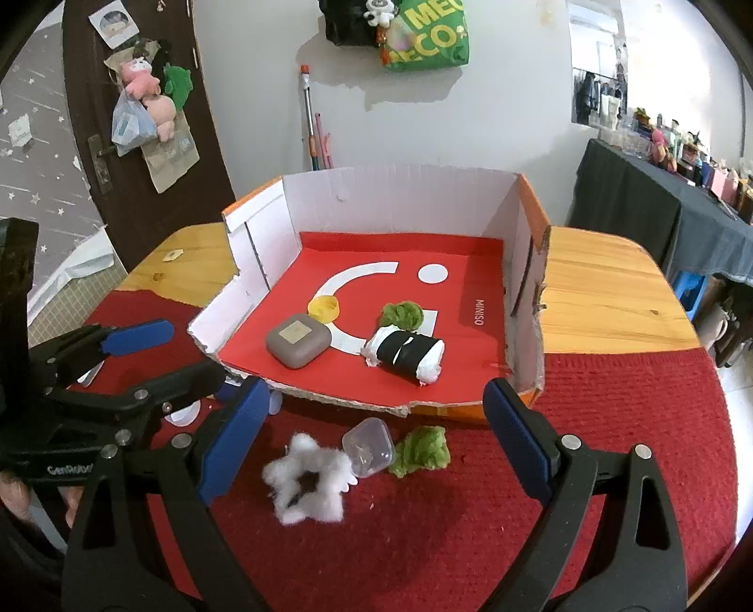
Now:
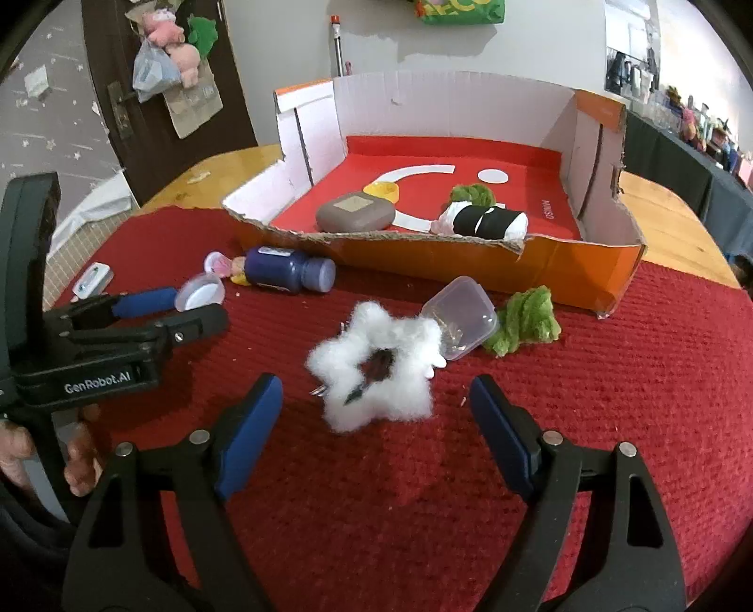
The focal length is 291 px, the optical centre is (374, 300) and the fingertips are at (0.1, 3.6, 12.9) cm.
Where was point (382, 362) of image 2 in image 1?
[312, 479]
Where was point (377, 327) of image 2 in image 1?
[306, 455]
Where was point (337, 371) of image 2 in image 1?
[281, 483]
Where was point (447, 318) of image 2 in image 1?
[363, 444]
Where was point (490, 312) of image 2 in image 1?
[389, 449]
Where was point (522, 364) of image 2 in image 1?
[422, 479]
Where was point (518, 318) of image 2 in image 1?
[411, 453]
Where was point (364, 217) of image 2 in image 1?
[302, 347]
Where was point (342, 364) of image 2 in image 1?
[285, 478]
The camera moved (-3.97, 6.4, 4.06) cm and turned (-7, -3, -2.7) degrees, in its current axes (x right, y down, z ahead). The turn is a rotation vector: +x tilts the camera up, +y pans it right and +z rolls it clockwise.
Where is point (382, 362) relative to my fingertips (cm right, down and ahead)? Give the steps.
Match in image 1: (312, 479)
Lens distortion: too large to triangulate
Depth ≈ 13.3 cm
Right of the camera = (x − centre x) × depth ÷ focal length = (382 − 374) × 13.3 ÷ 291 = 0.4 cm
Down from the camera = (y − centre y) × depth ÷ focal length = (362 − 300) × 13.3 ÷ 291 = 2.8 cm
Offset = (right, down, depth) − fingertips = (0.4, 2.8, 13.3) − (0.1, 3.6, 12.9) = (0.3, -0.8, 0.4) cm
Between the fingers? maybe
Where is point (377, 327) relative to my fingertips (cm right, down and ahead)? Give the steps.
Match in image 1: (306, 455)
Lens distortion: too large to triangulate
Depth ≈ 13.7 cm
Right of the camera = (x − centre x) × depth ÷ focal length = (377 − 374) × 13.7 ÷ 291 = 0.1 cm
Down from the camera = (y − centre y) × depth ÷ focal length = (327 − 300) × 13.7 ÷ 291 = 1.3 cm
Offset = (right, down, depth) − fingertips = (0.1, 1.3, 13.7) − (0.1, 3.6, 12.9) = (0.0, -2.3, 0.8) cm
Between the fingers? no
